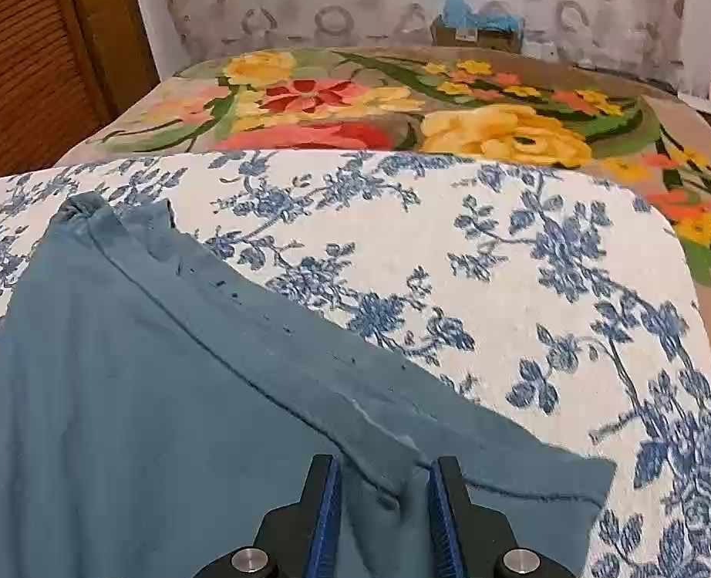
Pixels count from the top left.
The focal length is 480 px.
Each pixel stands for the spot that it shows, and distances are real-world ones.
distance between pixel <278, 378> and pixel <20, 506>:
10.3 cm.
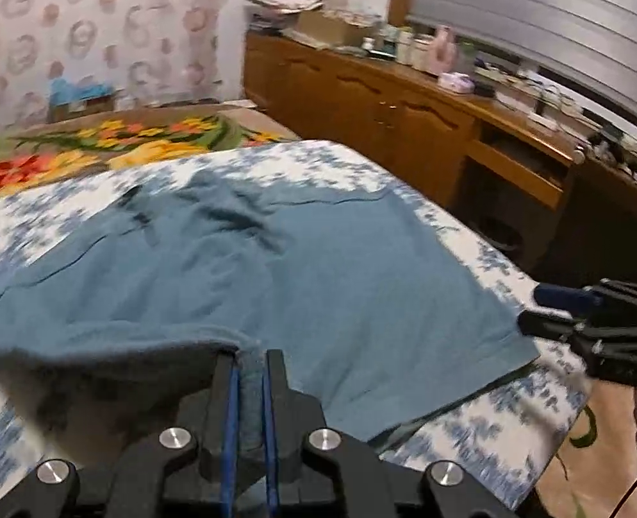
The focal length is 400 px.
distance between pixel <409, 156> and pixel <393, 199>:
117.0 cm.
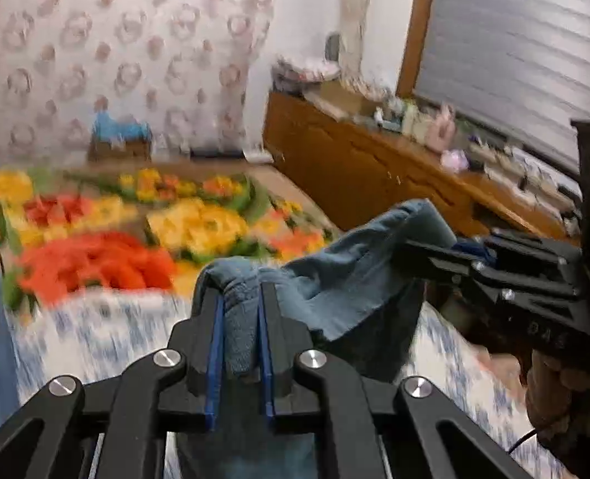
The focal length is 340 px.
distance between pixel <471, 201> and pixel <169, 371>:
137.8 cm.
